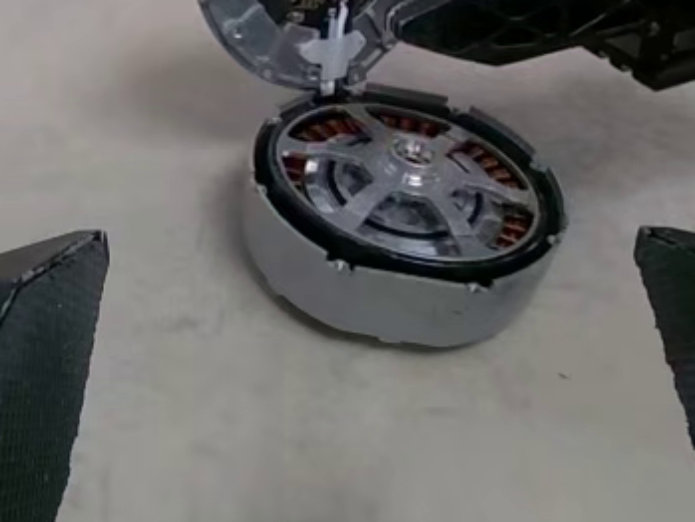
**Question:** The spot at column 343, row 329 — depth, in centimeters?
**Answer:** 20.0 centimeters

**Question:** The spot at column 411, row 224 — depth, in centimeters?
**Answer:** 19.6 centimeters

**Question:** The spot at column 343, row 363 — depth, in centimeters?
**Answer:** 20.5 centimeters

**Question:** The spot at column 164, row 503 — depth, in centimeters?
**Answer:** 16.9 centimeters

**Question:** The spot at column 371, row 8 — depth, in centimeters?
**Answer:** 22.0 centimeters

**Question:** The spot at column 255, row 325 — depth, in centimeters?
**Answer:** 20.8 centimeters

